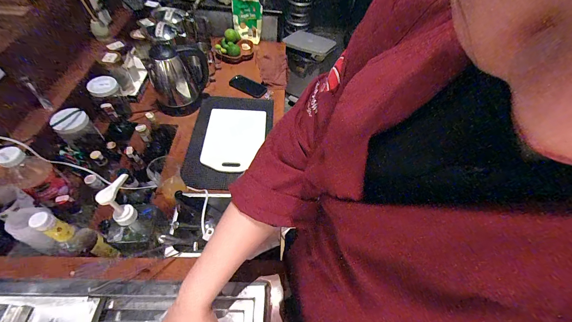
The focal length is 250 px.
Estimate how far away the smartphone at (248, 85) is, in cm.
113.5
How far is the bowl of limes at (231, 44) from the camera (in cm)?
124.1
